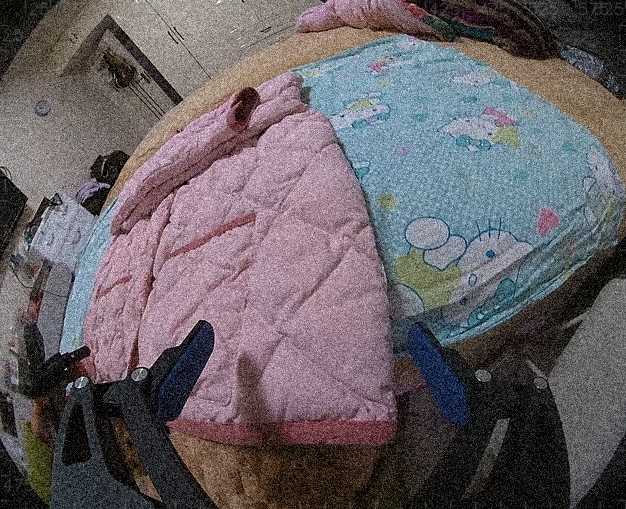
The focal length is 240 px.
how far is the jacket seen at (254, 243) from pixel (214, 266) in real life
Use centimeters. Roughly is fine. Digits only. 4
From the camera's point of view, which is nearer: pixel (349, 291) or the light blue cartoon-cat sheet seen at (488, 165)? pixel (349, 291)
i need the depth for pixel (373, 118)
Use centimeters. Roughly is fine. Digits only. 27
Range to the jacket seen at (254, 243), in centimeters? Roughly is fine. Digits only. 18
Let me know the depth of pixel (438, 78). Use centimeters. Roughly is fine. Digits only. 27
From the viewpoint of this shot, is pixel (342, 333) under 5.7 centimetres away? no
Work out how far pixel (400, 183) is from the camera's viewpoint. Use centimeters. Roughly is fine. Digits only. 20
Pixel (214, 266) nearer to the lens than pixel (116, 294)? yes
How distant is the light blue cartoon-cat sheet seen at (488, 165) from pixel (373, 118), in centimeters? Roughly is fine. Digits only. 16
